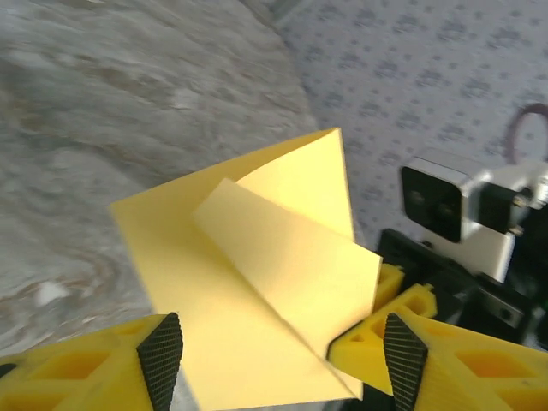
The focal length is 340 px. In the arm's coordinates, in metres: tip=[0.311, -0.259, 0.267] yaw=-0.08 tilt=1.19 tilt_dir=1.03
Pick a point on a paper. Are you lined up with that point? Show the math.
Paper: pixel (258, 346)
Spot straight below the gripper: (26, 375)
Error right in the image ≈ 0.046 m
Error up in the image ≈ 0.007 m
Image right, in the arm's axes = (cos(yaw), sin(yaw)) = (cos(-0.08), sin(-0.08)) = (0.997, -0.080)
Image up, in the arm's axes = (-sin(yaw), cos(yaw)) = (0.080, 0.997)
Move = error right * image right + error up * image up = 0.046 * (0.997, -0.080) + 0.007 * (0.080, 0.997) = (0.046, 0.003) m
Target = tip + move = (0.311, -0.259) + (0.046, 0.003) = (0.357, -0.256) m
Distance to move = sqrt(0.046^2 + 0.003^2) = 0.046 m
Lined up (within 0.02 m)? 0.046 >= 0.02, so no
